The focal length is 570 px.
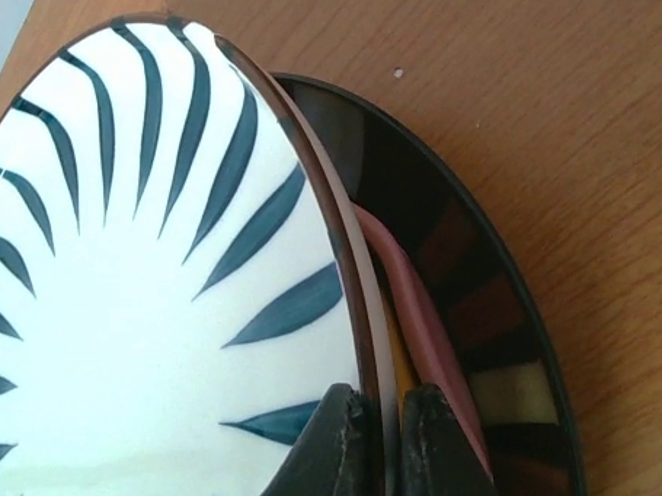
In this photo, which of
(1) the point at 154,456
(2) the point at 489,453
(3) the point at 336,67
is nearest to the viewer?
(2) the point at 489,453

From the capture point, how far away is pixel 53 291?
0.20 meters

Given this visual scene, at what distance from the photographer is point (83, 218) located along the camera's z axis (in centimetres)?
18.7

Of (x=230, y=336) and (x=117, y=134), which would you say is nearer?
(x=230, y=336)

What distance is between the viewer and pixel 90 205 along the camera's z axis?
18.4 cm

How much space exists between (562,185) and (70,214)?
151 millimetres

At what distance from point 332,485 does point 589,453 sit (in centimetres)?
9.1

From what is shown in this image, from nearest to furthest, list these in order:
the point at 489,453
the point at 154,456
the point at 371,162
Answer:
the point at 489,453
the point at 371,162
the point at 154,456

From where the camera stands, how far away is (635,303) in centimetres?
12.3

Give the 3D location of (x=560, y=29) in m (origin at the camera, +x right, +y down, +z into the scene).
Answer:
(0.057, -0.054, 0.133)

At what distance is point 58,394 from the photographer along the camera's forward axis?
19.3cm

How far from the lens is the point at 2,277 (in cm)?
20.5

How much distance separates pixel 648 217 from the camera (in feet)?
0.40

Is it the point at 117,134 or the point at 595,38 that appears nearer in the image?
the point at 595,38

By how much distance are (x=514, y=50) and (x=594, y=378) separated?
0.08 m

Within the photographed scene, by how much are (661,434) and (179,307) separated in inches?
4.77

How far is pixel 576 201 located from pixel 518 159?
0.02 metres

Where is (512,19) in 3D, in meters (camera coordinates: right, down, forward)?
(0.047, -0.060, 0.142)

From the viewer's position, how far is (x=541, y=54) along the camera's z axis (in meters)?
0.14

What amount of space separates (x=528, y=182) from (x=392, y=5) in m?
0.07

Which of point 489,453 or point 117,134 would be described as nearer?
point 489,453

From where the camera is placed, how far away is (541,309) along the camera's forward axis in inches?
5.42

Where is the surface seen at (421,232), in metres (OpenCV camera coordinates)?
(0.021, -0.004, 0.131)
